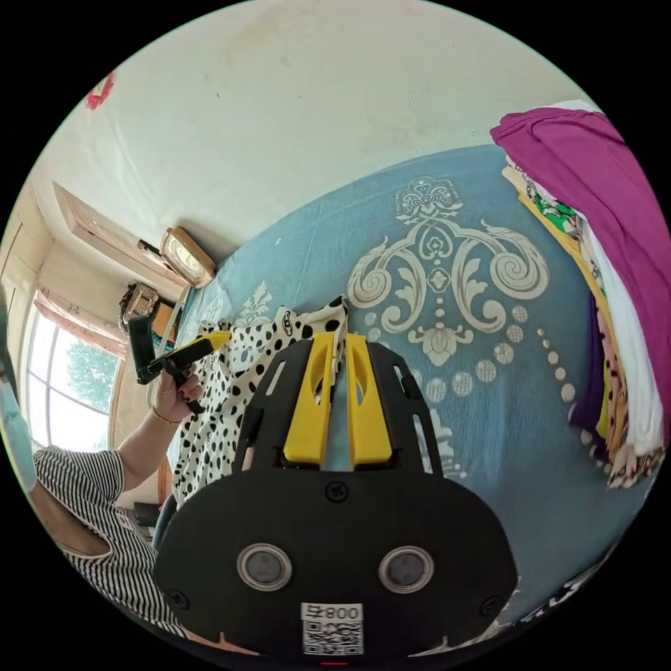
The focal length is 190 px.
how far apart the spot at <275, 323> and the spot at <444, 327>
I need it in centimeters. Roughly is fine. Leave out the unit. 26
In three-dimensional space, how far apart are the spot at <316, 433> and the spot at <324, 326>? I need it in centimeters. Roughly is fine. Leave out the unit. 20
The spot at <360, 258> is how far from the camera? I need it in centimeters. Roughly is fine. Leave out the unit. 28
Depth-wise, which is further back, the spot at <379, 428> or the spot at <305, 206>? spot at <305, 206>
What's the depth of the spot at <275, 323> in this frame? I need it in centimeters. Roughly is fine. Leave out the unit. 33
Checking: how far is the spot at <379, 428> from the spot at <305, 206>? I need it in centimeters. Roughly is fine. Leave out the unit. 59
